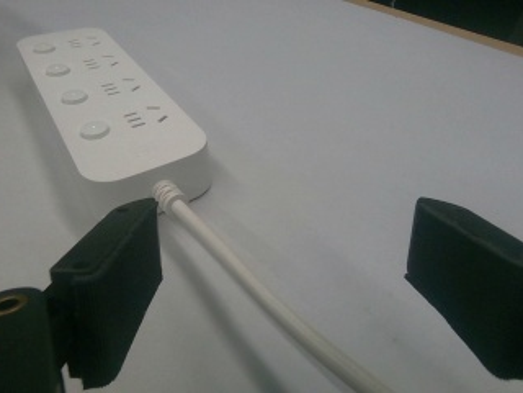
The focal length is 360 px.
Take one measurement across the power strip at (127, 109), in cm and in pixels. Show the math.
Physical span ≈ 6.7 cm
Edge pixels: (62, 140), (164, 92)
Apparent span = √((164 − 62)² + (140 − 92)²) = 113 px
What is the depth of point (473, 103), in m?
0.297
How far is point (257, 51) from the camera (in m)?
0.354
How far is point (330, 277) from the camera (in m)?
0.168
